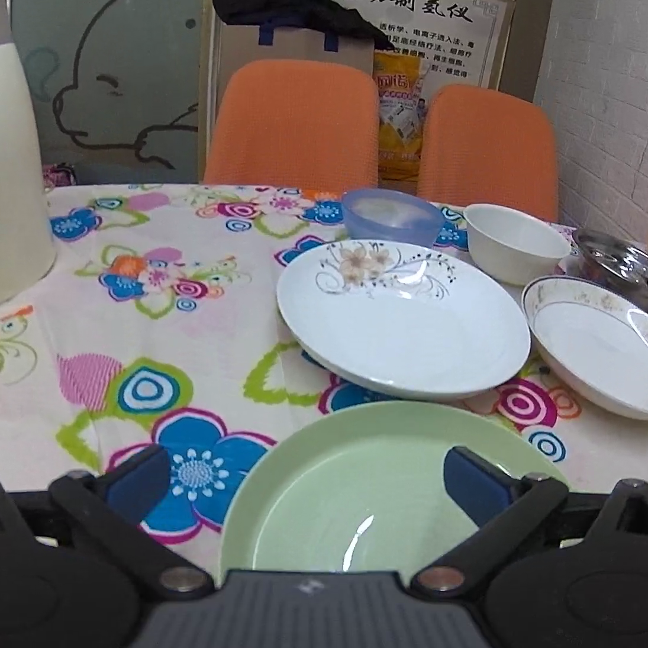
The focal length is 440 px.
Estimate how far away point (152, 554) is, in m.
0.065
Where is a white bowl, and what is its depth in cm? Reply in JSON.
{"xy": [506, 228], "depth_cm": 43.7}
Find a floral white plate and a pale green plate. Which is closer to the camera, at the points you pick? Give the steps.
Floral white plate: at (404, 319), depth ≈ 32.7 cm
Pale green plate: at (351, 493), depth ≈ 20.2 cm
Comparison: 20.2 < 32.7
Answer: pale green plate
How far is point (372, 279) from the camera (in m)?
0.358
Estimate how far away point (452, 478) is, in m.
0.135
